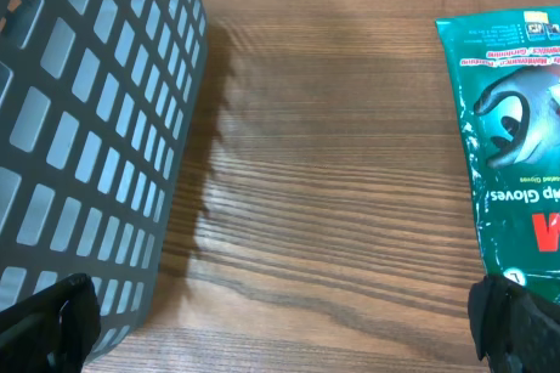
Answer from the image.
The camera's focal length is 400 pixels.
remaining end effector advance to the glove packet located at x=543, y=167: 21.5cm
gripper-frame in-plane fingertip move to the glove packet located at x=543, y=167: right 20.9cm, then down 7.8cm
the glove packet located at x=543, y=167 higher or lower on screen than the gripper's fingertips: higher
